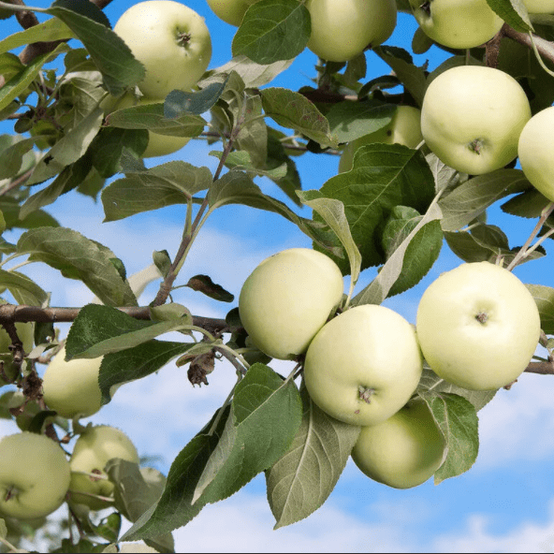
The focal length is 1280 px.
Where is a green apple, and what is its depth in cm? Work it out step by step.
Pixel: (477, 326)
Edges: (461, 265), (494, 388)
Apparent size = sqrt((494 - 461)^2 + (388 - 265)^2) = 127 px
True size: about 6.9 cm
Depth = focal length * true size / apparent size = 1280 * 6.9 / 127 = 69.5 cm
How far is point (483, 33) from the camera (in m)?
0.785
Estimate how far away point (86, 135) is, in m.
0.889
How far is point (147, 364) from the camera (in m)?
0.747
